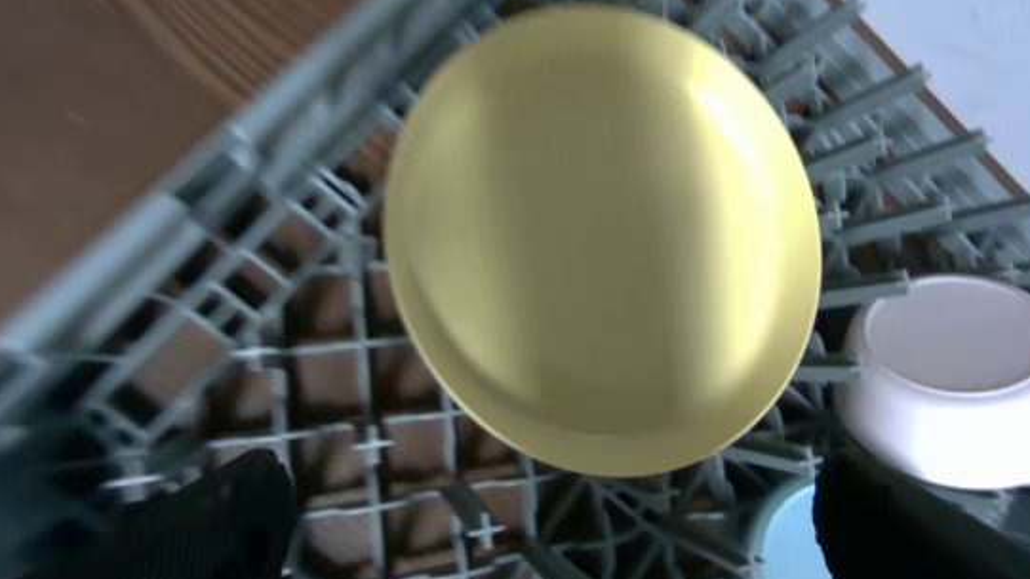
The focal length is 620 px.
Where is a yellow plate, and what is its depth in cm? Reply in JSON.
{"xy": [602, 229], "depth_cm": 26.4}
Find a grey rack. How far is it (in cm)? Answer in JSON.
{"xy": [162, 368], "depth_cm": 27.8}
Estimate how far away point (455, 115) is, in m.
0.242
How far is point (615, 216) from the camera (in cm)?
26.6
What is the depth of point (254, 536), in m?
0.089
